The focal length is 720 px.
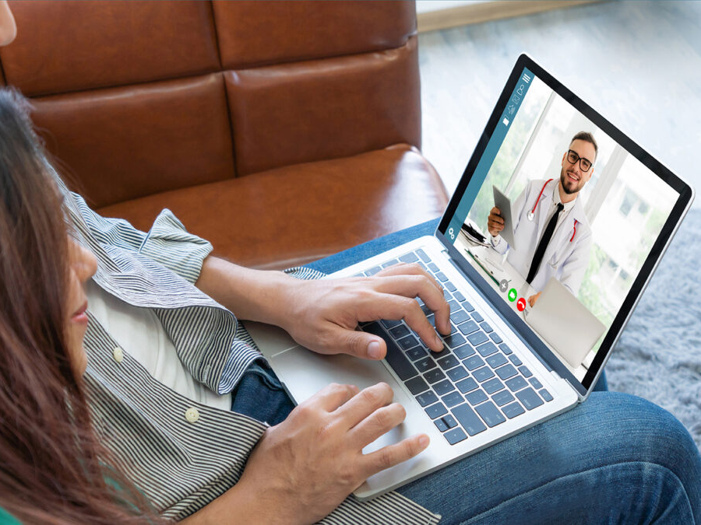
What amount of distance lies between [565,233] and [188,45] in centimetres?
82

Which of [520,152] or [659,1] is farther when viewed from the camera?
[659,1]

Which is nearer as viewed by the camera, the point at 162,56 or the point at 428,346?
the point at 428,346

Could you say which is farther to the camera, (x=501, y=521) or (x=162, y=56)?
(x=162, y=56)

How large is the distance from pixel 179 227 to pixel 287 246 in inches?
9.2

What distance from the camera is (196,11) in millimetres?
1314

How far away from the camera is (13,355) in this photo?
1.76 feet

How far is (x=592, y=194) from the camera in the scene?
2.66 feet

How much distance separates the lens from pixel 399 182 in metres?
1.39

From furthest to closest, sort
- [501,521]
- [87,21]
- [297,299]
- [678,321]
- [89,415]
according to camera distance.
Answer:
[678,321], [87,21], [297,299], [501,521], [89,415]

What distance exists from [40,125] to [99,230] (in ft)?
1.42

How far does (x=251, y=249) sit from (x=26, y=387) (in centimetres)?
73

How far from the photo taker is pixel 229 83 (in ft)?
4.49

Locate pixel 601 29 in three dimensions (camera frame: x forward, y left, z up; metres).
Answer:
(2.64, -0.92, 0.85)

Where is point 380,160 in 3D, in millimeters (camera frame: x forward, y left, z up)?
(1440, -60, 204)

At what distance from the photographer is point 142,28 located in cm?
129

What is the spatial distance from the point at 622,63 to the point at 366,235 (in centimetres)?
162

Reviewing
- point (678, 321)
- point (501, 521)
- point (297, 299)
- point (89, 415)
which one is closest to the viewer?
point (89, 415)

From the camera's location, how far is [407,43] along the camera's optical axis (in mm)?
1450

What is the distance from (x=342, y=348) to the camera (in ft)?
2.87

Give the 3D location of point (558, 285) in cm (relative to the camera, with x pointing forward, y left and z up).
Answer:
(86, -25, -3)

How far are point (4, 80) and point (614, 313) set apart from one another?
42.6 inches

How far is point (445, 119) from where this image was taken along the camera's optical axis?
2.32 metres
